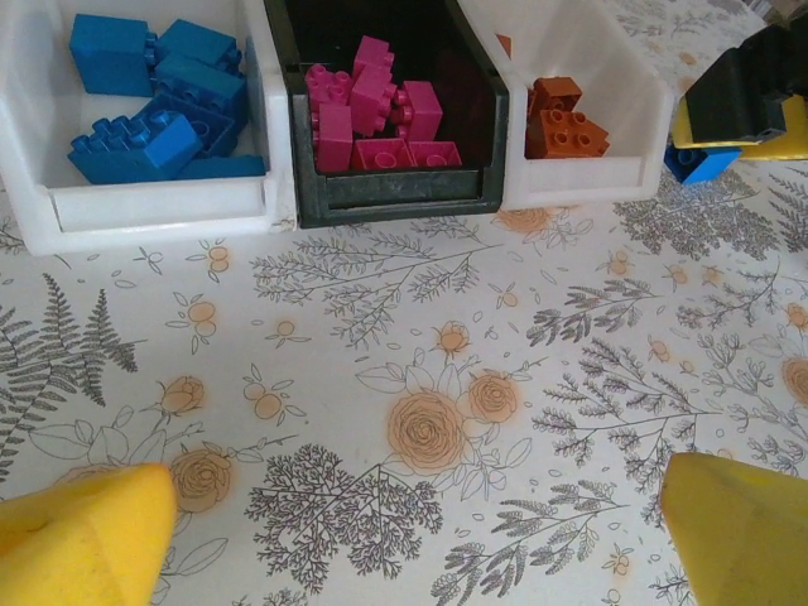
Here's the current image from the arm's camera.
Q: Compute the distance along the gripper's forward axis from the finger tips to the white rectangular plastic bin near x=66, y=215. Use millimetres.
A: About 144 mm
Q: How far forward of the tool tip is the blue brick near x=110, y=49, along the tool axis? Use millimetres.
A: About 249 mm
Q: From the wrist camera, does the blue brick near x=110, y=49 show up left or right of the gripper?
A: Left
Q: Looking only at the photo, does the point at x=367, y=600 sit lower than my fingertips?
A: Yes
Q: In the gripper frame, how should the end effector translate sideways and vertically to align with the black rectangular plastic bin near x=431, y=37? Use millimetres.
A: Right by 12 mm, up by 89 mm
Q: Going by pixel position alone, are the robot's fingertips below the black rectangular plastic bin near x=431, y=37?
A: Yes
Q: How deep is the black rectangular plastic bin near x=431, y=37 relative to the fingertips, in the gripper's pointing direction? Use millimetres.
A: About 301 mm
